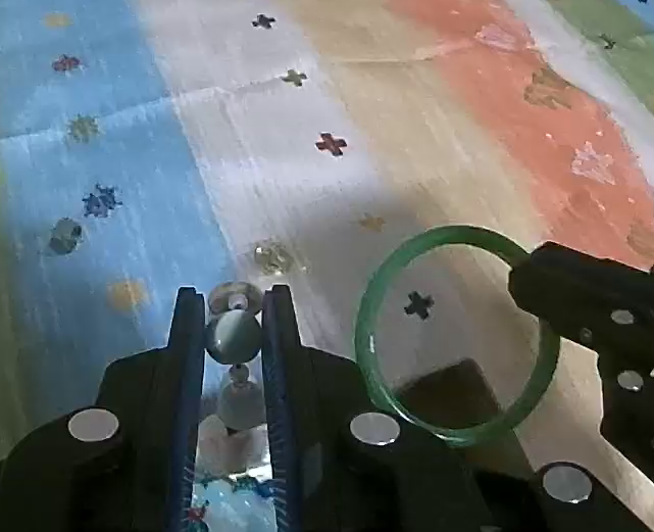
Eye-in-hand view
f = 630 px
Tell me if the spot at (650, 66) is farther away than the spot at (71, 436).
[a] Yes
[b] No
[a]
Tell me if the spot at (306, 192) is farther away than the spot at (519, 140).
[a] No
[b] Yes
[a]
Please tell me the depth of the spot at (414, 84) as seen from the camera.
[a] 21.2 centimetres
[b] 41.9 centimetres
[b]
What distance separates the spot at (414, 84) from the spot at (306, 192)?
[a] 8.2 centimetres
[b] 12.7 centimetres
[b]
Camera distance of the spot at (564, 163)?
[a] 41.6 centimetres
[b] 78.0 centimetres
[a]
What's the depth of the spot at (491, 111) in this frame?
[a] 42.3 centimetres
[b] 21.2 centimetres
[a]
